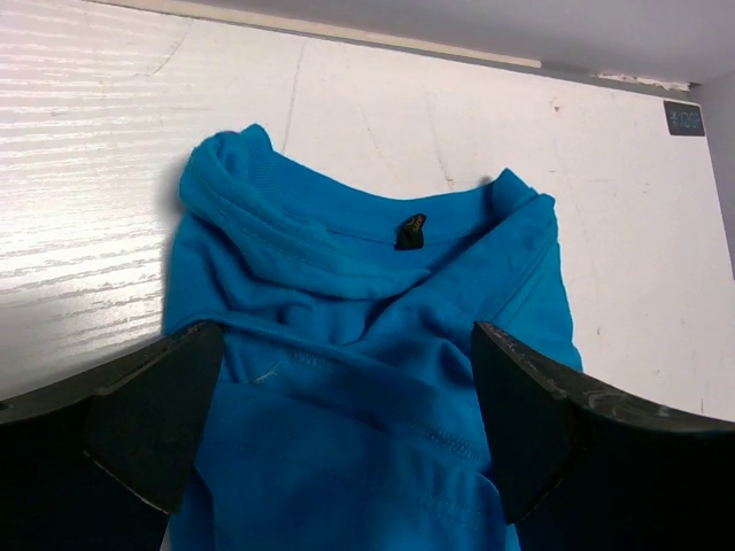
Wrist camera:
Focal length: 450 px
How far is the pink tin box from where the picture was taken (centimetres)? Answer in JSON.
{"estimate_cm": null}

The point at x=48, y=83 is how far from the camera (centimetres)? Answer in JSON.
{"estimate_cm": 13.3}

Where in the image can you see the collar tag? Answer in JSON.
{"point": [410, 231]}

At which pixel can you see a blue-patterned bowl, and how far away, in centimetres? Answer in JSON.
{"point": null, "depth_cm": null}

